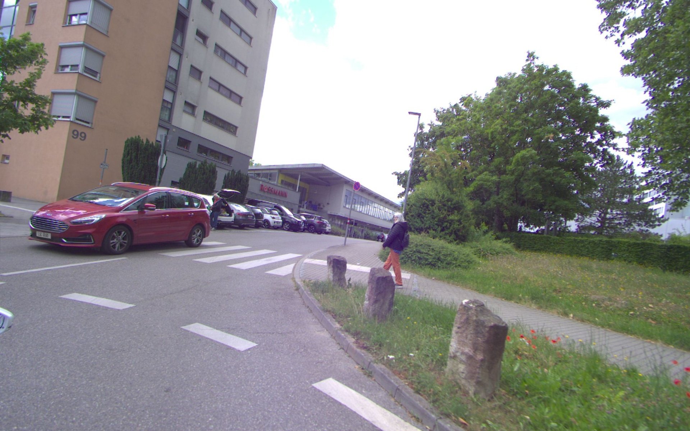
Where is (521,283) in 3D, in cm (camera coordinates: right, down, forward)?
(489, 158, 988)

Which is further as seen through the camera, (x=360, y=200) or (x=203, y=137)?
(x=360, y=200)

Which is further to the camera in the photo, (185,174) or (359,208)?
(359,208)

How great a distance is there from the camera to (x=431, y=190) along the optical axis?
55.0 feet

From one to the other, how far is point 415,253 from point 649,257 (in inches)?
589

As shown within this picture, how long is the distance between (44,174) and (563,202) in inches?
1271

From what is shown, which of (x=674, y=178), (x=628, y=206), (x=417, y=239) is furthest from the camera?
(x=628, y=206)

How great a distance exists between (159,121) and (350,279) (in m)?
23.4

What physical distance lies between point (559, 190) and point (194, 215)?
86.9ft

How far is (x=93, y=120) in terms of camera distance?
21.4 metres

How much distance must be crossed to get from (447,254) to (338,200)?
1573 inches

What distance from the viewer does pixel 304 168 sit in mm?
44531

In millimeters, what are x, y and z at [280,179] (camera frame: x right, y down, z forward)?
(-8643, -5755, 46684)

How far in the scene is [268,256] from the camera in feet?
36.2

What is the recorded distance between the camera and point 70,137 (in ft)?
66.9

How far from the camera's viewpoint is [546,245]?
2281 cm

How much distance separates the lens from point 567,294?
9.07 metres

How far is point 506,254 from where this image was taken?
48.6 feet

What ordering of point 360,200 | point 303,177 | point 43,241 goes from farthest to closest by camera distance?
point 360,200 > point 303,177 > point 43,241

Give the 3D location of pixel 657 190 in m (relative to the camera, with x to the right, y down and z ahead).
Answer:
(13.85, -1.51, 15.82)

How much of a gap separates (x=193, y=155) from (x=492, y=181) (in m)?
22.7

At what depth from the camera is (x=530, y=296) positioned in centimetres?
872

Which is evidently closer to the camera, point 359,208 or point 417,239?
point 417,239
